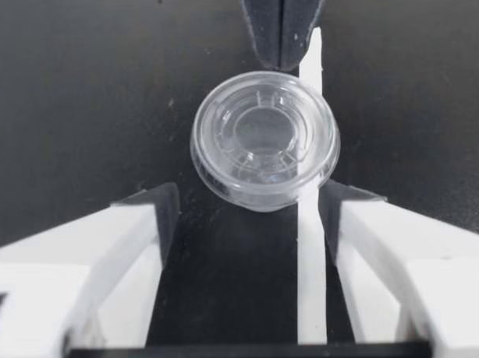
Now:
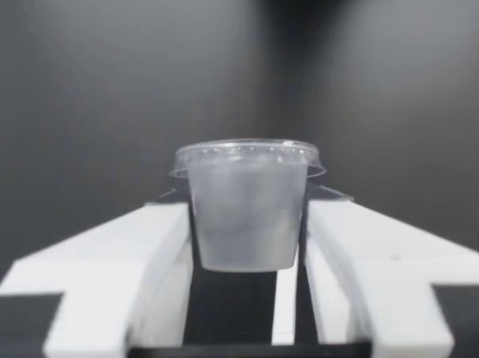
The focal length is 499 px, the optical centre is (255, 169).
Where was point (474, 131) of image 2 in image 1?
out of view
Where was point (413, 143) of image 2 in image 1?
out of view
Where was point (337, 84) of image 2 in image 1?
out of view
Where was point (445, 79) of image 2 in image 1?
out of view
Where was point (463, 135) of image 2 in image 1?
out of view
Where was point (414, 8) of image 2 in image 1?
out of view
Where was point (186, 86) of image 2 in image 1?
out of view
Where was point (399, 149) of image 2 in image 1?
out of view
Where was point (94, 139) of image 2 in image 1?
out of view
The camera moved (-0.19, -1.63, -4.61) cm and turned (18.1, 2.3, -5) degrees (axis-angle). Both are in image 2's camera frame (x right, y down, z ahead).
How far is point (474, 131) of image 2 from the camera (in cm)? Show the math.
Match in image 1: out of view, so can't triangulate
Depth by eye ≈ 24.7 cm
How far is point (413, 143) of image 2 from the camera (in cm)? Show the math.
Match in image 1: out of view, so can't triangulate
Depth by eye ≈ 24.7 cm
